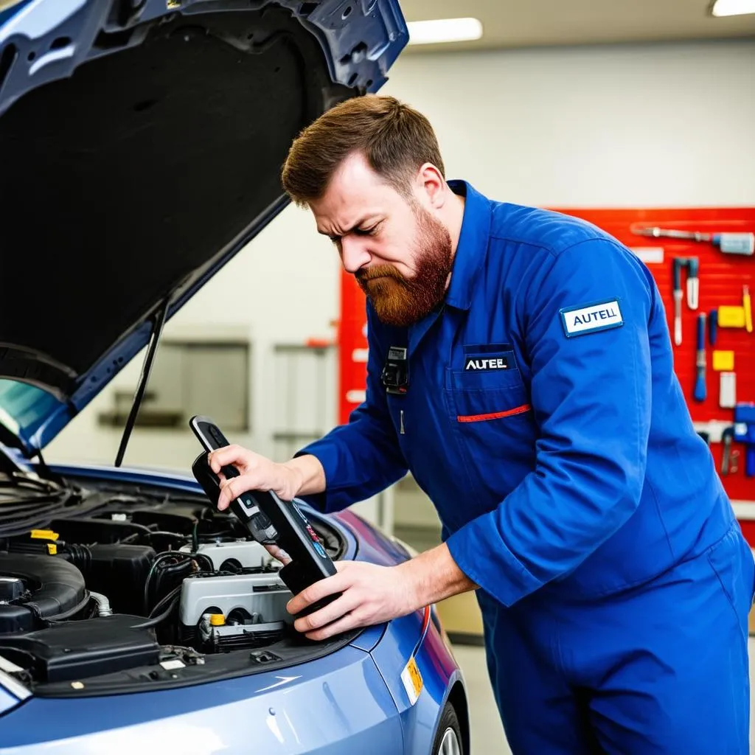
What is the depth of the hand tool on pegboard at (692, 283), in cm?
406.8
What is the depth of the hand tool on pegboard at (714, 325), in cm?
407.4
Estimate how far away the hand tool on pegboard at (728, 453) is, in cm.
408.6
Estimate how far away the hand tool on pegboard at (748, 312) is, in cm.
405.1
